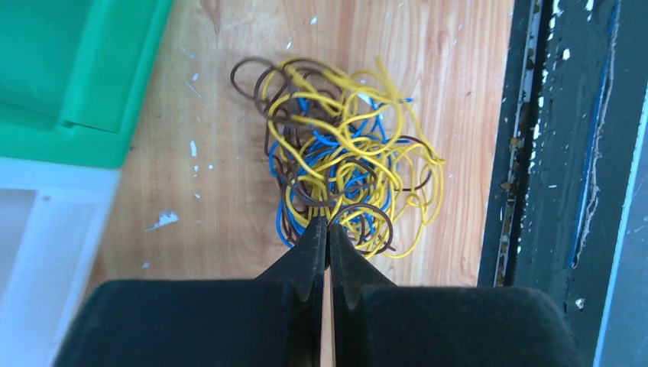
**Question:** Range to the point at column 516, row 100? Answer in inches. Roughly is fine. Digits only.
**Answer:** 10

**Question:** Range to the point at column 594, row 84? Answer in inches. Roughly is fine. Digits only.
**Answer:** 11

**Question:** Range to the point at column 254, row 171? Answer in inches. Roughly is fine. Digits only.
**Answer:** 8

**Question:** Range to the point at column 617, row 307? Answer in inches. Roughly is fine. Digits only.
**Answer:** 13

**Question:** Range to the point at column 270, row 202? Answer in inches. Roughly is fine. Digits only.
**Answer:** 8

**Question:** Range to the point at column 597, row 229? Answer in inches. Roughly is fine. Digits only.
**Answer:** 12

